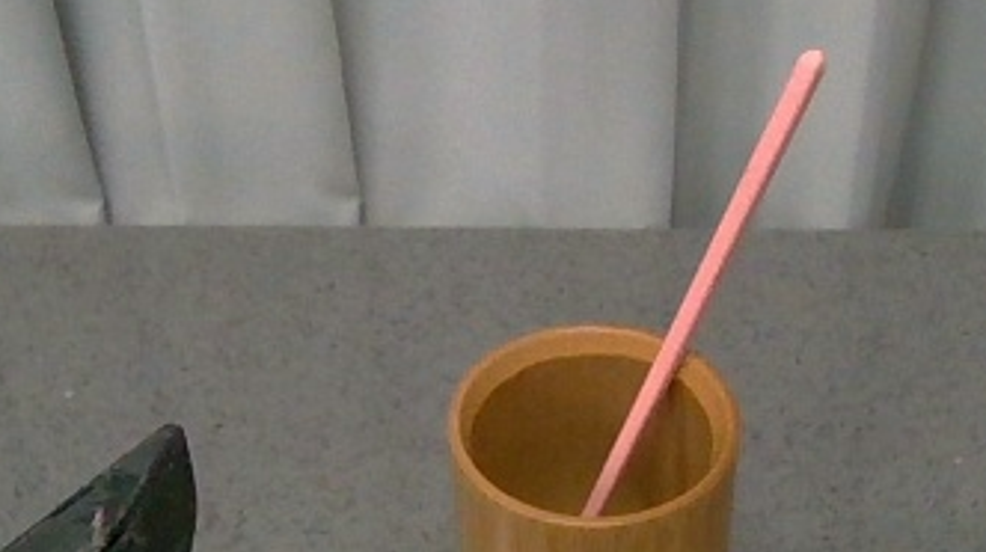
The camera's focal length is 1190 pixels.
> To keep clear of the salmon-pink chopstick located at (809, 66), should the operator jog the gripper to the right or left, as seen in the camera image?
left
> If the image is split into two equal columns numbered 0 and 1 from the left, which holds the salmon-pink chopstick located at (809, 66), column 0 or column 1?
column 1
